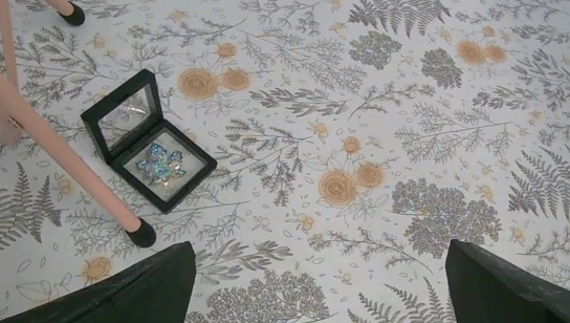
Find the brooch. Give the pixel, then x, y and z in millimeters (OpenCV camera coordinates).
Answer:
[160, 162], at (-114, 1, 432)

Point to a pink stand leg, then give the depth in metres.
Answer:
[39,130], 0.290 metres

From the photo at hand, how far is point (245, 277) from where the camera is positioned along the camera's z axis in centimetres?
40.5

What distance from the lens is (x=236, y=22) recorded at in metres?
0.535

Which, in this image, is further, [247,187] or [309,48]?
[309,48]

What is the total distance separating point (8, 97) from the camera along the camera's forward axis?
27.0 cm

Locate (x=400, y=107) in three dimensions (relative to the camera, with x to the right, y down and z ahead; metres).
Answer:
(0.137, -0.063, 0.525)

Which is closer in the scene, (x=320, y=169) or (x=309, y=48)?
(x=320, y=169)

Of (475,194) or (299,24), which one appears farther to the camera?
(299,24)

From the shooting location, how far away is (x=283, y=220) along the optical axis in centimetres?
43.5

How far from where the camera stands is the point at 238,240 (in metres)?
0.419

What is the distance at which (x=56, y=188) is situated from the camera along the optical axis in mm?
412

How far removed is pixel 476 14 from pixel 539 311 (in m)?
0.635

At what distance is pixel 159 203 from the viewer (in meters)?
0.414

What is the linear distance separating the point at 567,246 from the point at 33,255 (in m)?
0.539

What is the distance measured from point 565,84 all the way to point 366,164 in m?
0.344

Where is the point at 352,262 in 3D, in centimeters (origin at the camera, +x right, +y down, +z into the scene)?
(6.6, 9.8, 42.8)

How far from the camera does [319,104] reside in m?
0.505

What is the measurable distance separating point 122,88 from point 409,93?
0.321 meters
